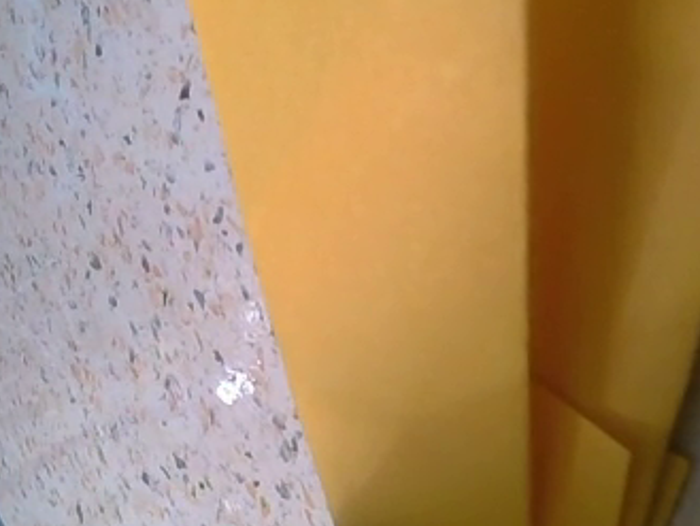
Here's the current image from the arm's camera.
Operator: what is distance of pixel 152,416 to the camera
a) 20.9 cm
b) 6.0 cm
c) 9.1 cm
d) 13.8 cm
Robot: d
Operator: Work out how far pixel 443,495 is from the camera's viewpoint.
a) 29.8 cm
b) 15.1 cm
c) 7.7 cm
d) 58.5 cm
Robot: c
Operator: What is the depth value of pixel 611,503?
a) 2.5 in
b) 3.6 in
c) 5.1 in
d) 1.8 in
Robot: a
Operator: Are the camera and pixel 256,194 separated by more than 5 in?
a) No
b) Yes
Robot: a
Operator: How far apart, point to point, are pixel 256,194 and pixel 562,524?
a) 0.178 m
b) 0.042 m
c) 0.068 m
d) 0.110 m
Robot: b
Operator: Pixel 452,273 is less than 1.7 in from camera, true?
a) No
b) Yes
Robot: a
